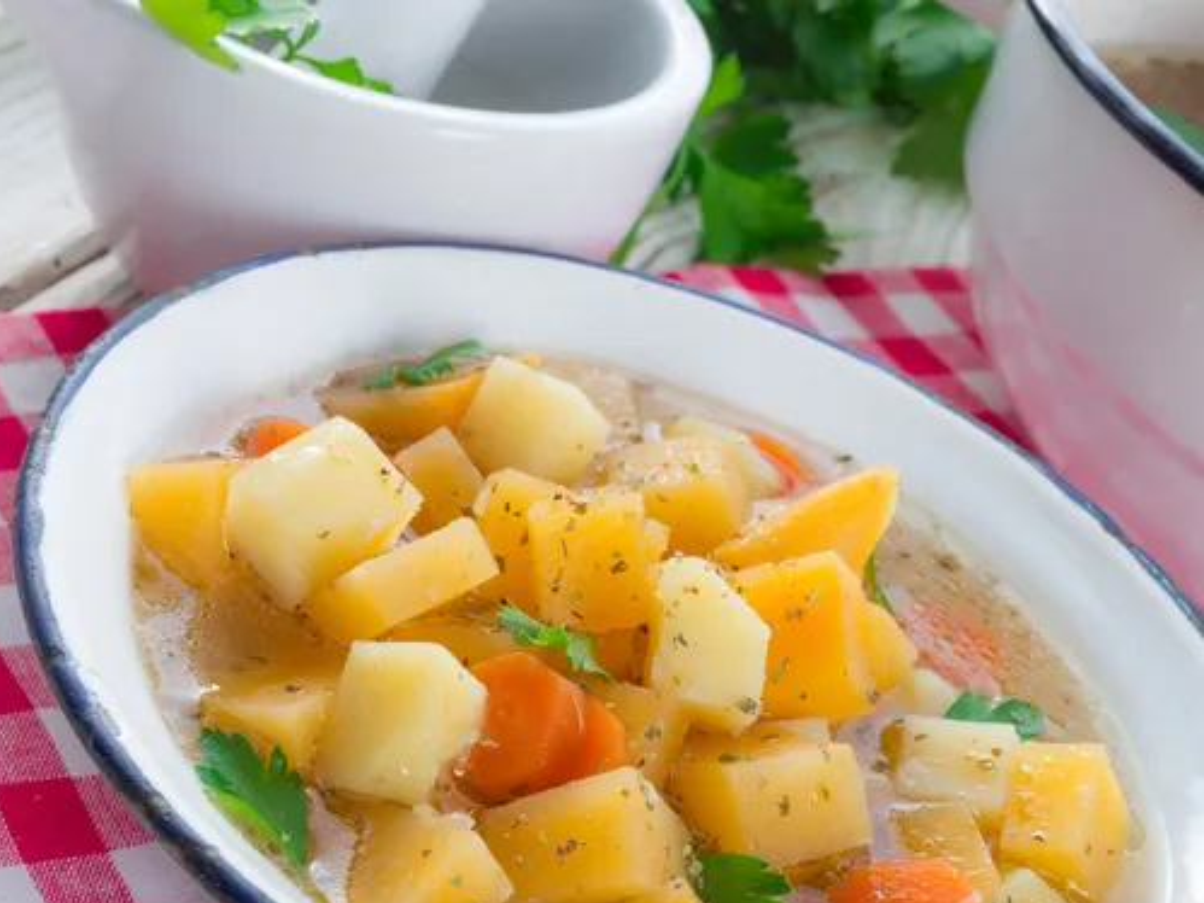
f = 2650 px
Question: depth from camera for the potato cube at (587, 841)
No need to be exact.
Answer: 325 mm, roughly.

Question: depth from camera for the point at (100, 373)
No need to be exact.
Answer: 367 mm, roughly.

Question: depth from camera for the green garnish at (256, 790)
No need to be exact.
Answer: 326 mm, roughly.

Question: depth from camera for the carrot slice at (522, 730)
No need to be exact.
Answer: 339 mm, roughly.

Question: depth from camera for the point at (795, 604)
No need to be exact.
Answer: 359 mm, roughly.

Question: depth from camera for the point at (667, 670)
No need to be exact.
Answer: 349 mm, roughly.

